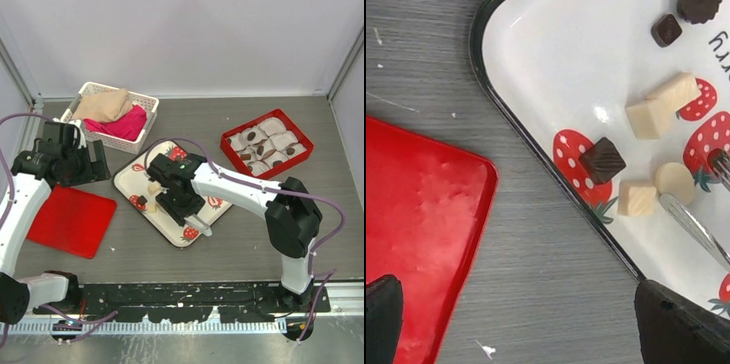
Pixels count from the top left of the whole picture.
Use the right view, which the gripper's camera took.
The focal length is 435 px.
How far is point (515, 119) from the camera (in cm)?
29.6
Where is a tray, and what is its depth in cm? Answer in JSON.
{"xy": [550, 70], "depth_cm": 30.3}
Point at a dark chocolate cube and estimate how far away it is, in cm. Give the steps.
Location: (603, 158)
Edge pixels: (591, 146), (612, 177)
Size in pixels = √((612 - 591)² + (177 - 146)²) = 37 px
Physical size ≈ 2.8 cm
Depth = focal length × physical size / size in pixels = 435 × 2.8 / 37 = 32.9 cm
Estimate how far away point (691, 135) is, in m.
0.344
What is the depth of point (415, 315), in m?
0.333
